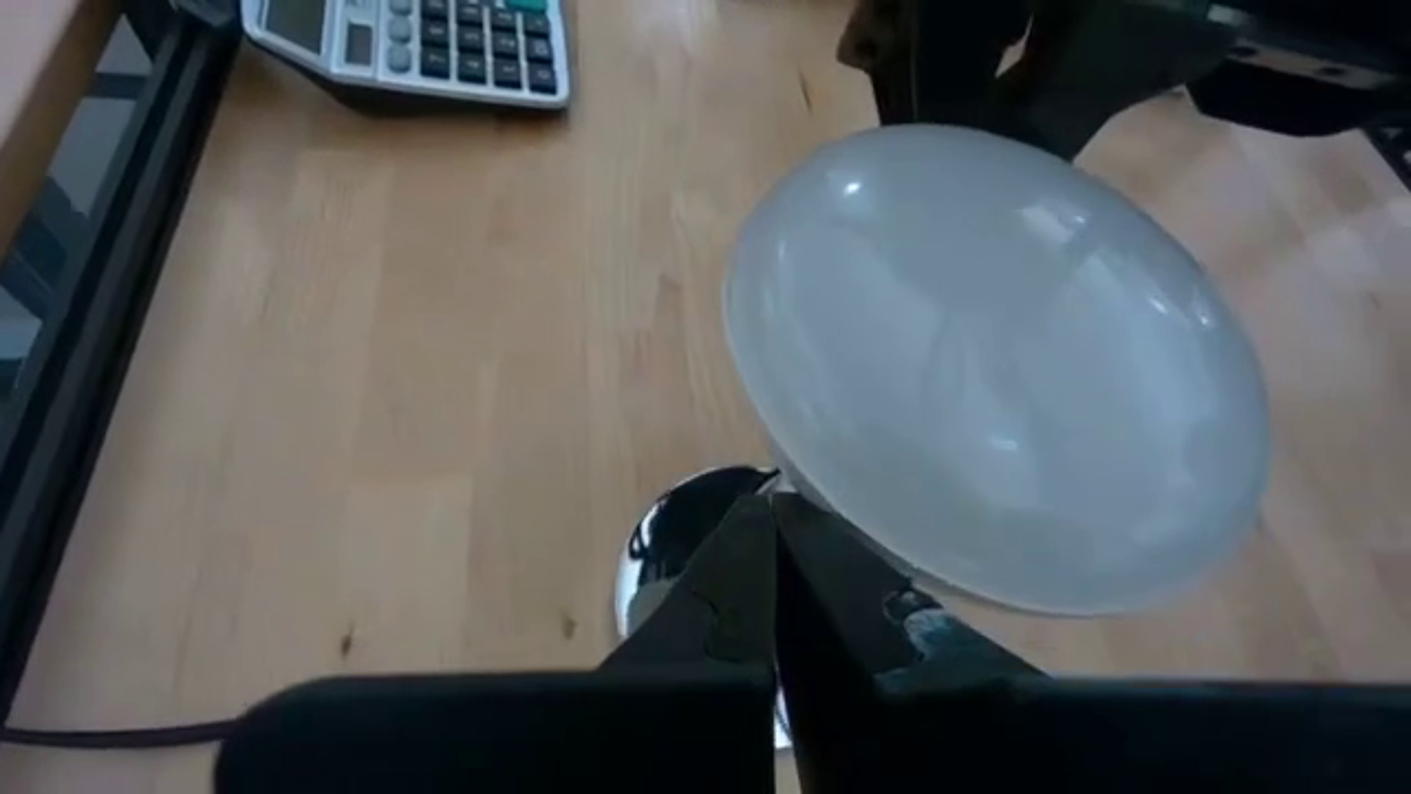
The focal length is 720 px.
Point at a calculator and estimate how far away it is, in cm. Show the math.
Location: (400, 54)
Endpoints: (276, 56), (567, 56)
Size in the image = 567 - 276 = 291 px
Actual size ≈ 13.3 cm
Depth = focal length · actual size / size in the image = 720 · 13.3 / 291 = 32.9 cm
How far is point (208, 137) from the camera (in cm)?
31.6
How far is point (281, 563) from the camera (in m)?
0.236
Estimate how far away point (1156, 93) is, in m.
0.144
